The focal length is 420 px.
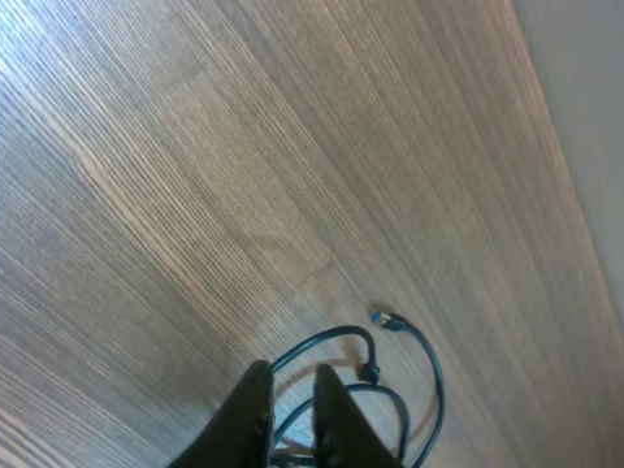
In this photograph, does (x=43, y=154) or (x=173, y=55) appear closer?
(x=43, y=154)

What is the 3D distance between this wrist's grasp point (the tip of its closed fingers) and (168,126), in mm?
211

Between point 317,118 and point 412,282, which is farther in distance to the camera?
point 412,282

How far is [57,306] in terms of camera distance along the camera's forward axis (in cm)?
24.3

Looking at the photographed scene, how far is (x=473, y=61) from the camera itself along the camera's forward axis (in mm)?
376

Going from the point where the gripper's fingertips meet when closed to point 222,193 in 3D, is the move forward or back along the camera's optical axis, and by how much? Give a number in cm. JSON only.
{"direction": "forward", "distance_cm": 18.7}

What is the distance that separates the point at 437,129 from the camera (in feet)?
1.203

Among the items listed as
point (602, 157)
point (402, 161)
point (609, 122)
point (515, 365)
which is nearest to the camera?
point (402, 161)

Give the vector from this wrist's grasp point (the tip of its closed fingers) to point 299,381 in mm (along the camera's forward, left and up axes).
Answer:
(237, 6, -83)

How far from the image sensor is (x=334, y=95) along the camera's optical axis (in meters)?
0.314

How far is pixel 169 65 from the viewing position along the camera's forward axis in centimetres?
25.6

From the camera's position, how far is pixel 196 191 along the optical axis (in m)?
0.274

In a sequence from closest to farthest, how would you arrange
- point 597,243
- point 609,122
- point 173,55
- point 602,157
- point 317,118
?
1. point 173,55
2. point 317,118
3. point 609,122
4. point 602,157
5. point 597,243

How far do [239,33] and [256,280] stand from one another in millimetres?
167

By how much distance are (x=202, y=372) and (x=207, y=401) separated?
0.023m

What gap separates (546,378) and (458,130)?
12.67 inches

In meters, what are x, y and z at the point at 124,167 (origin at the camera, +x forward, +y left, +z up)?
(0.250, 0.114, 0.040)

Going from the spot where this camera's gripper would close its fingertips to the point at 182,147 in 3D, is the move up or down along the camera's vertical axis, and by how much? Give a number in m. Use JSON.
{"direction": "up", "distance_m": 0.089}

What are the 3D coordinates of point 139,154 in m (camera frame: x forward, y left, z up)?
(0.254, 0.105, 0.049)

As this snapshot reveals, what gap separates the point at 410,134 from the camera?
353 millimetres

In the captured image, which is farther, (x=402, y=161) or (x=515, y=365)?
(x=515, y=365)

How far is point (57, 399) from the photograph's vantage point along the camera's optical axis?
0.249m

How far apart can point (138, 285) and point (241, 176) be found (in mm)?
98

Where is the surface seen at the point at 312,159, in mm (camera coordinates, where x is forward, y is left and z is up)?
(312, 0, 55)

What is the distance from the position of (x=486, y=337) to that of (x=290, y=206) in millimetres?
264

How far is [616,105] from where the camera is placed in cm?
38.8

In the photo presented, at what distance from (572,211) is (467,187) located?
0.170 meters
